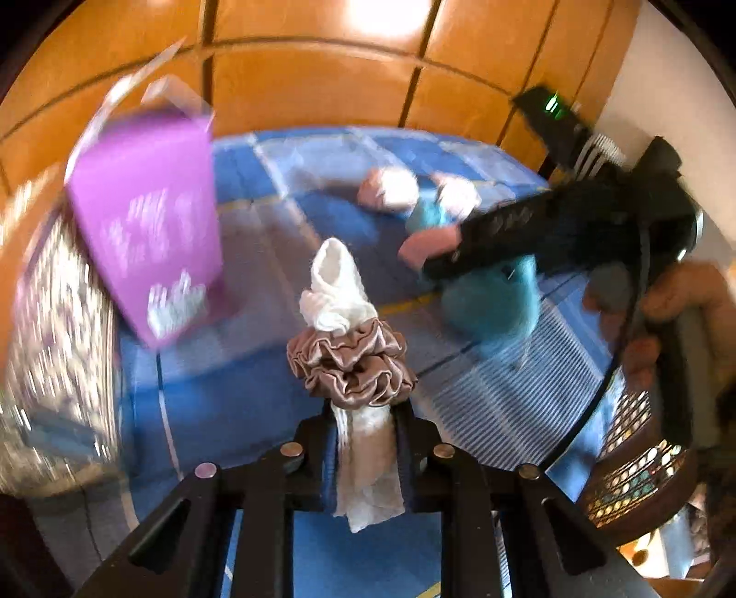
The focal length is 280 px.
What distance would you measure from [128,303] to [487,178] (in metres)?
0.493

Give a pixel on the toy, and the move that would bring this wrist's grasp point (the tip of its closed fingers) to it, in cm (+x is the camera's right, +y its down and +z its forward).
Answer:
(497, 295), offset (7.7, -5.0, 2.2)

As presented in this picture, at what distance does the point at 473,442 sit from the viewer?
14.0 cm

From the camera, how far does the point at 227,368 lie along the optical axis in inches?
5.38

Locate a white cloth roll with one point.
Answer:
(338, 285)

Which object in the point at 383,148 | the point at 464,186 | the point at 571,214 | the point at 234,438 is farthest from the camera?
the point at 383,148

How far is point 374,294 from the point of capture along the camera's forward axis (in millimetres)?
192

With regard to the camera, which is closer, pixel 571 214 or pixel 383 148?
pixel 571 214

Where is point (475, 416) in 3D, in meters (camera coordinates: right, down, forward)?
(0.064, 0.056, 0.150)

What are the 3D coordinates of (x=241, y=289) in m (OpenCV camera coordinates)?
(-0.081, -0.021, 0.170)

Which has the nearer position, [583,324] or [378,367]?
[378,367]

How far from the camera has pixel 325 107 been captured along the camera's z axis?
38.6 centimetres

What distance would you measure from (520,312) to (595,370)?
0.135 metres

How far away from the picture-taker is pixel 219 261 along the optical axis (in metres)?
0.121

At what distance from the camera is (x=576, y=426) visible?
6.19 inches

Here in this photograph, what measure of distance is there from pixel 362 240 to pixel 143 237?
16.8 centimetres

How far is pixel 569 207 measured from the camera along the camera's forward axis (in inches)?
3.40

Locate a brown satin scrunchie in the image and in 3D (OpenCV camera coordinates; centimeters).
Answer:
[352, 364], at (-0.4, 1.4, 9.2)

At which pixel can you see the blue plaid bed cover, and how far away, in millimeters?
(193, 396), 122 millimeters

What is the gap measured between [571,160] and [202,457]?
0.228m

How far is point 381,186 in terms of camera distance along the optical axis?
235 mm
